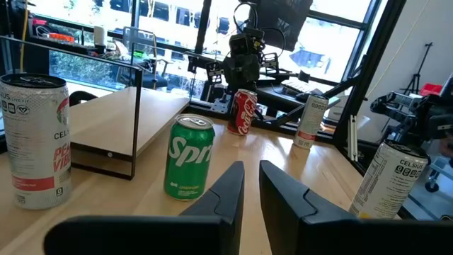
> Tell me whether the white can at 400,161 sits left of the fingers. Answer yes or no.
no
> How much more forward travel do the fingers need to be level with the white can at 400,161? Round it.
0.17 meters
